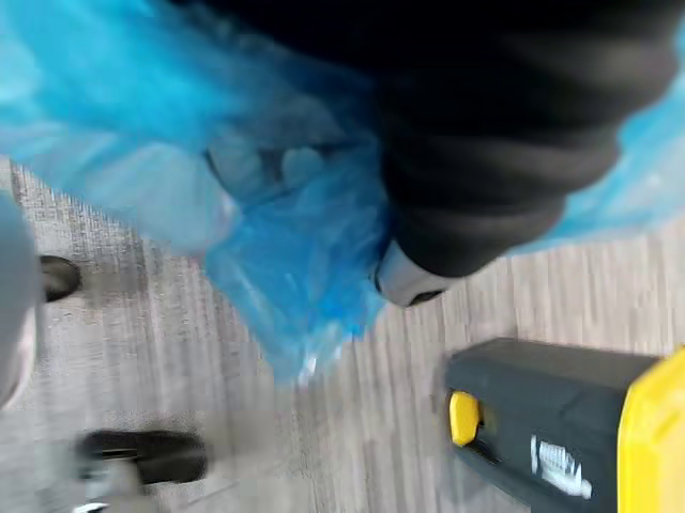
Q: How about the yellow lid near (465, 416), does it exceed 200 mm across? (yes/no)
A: No
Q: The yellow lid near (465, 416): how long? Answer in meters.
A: Around 0.131 m
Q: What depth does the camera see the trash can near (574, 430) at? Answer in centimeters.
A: Around 53.5 cm
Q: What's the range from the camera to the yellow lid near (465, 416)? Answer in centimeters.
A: Around 78.8 cm
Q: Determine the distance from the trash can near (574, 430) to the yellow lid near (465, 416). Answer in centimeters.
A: Around 28.6 cm
